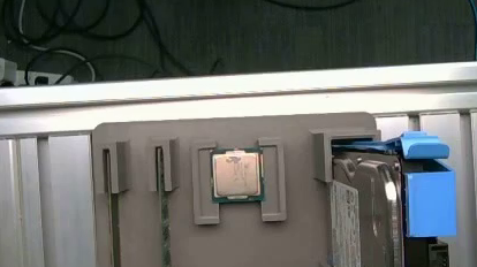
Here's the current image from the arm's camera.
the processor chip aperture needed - 3.5 centimeters
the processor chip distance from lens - 32.1 centimeters
